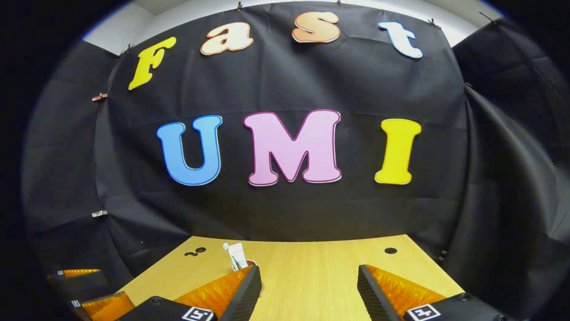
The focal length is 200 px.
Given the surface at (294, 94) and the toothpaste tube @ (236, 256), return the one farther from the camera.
Probably the surface at (294, 94).
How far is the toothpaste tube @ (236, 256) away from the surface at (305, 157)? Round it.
approx 43 centimeters
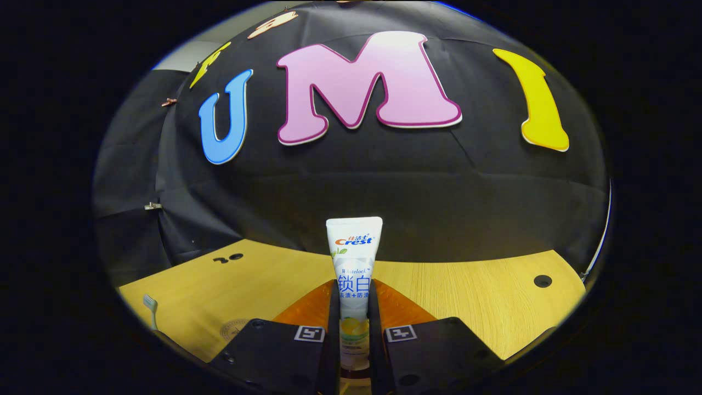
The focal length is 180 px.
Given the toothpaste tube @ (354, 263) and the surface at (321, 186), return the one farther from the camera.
Probably the surface at (321, 186).
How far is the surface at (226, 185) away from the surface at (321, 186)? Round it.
approx 36 centimeters
